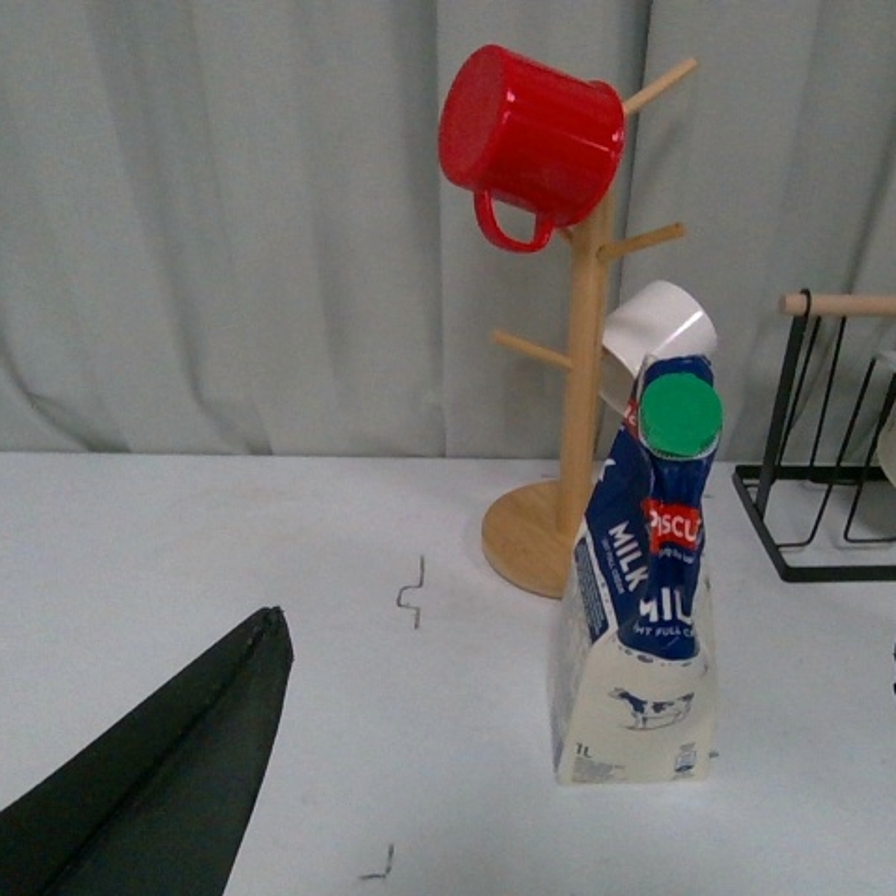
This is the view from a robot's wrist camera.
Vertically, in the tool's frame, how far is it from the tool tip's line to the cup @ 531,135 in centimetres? Offset is 2.8 cm up.
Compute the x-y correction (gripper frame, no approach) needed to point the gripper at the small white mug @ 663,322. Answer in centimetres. To center the small white mug @ 663,322 on the tool axis, the gripper moves 8.6 cm right and 8.8 cm down.
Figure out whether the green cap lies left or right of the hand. Right, I think.
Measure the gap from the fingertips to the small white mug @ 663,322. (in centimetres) The fingertips are 38.5 cm from the small white mug @ 663,322.
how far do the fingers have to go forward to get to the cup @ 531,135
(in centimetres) The cup @ 531,135 is 29.5 cm ahead.
